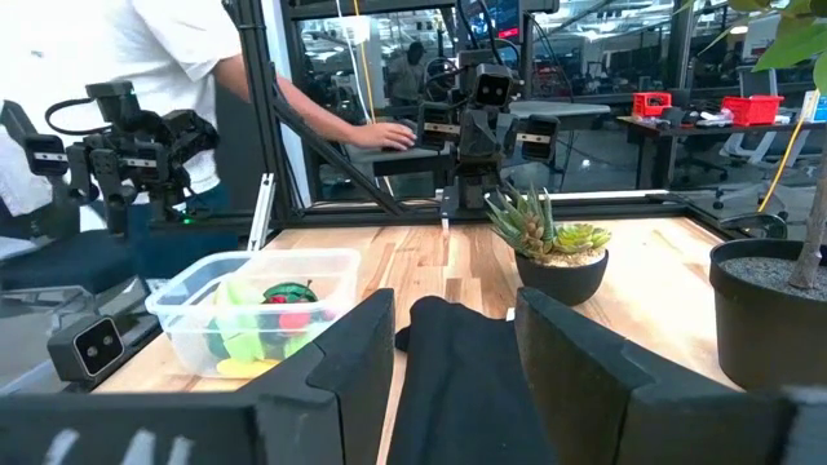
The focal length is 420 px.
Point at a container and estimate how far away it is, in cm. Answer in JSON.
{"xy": [230, 333], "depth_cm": 35.1}
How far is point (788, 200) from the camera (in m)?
3.128
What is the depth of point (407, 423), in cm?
30.4
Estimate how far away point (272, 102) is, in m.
0.715
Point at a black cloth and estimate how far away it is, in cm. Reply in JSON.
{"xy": [469, 421], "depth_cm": 30.4}
